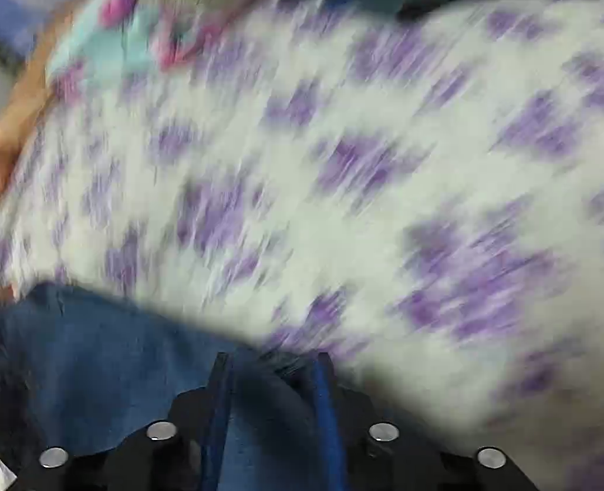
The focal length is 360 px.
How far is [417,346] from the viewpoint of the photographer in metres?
0.143

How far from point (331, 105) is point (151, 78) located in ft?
0.898

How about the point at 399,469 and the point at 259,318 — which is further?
the point at 259,318

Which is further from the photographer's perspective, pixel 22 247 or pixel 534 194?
pixel 22 247

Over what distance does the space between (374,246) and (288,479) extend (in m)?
0.115

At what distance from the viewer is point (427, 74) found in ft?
0.668

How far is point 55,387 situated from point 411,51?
329 mm

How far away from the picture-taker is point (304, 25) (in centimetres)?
28.8

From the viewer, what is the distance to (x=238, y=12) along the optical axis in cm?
33.9

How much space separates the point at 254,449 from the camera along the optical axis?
0.140 metres

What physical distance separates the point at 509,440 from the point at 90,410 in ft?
0.721

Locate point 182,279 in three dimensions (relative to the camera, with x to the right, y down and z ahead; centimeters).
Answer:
(-7.6, 2.2, 22.1)

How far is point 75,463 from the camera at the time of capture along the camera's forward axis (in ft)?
0.196

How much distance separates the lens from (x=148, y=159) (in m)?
0.299

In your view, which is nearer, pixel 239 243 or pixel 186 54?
pixel 239 243

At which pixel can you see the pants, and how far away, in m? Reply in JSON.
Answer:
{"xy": [107, 360], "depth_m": 0.189}

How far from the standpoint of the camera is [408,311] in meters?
0.151

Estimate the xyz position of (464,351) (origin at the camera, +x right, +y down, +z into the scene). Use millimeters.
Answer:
(67, 42, 132)
